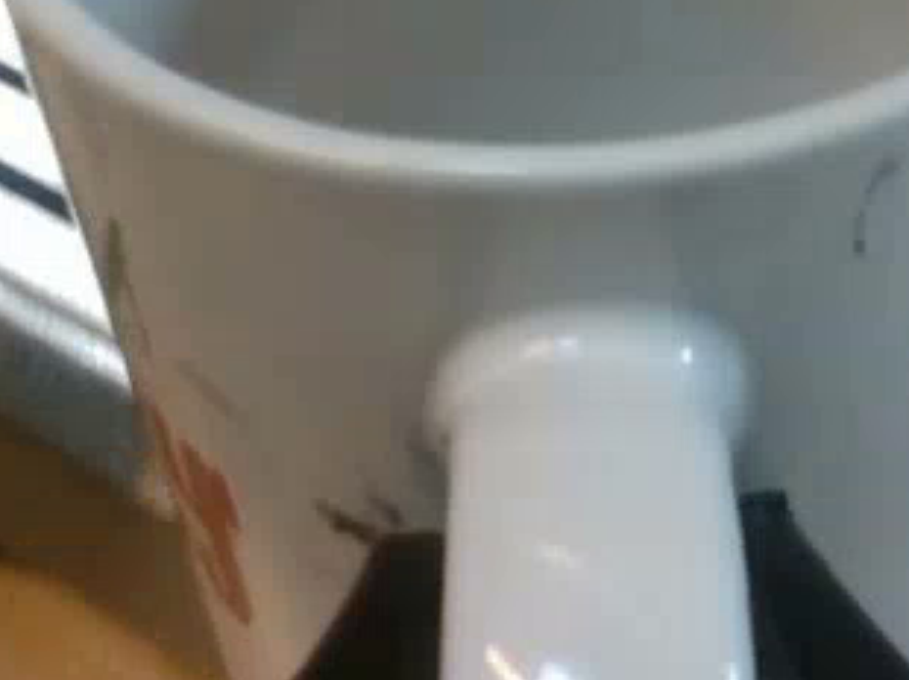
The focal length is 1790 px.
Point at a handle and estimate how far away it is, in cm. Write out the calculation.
Pixel: (599, 634)
Edges: (444, 621), (745, 610)
Span in the image = √((745 - 444)² + (621 - 610)²) = 301 px
Real span ≈ 1.5 cm
Distance = focal length · real span / span in the image = 1790 · 1.5 / 301 = 8.9 cm
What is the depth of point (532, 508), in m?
0.10
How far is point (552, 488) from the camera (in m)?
0.10
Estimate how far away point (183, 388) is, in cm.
12.8
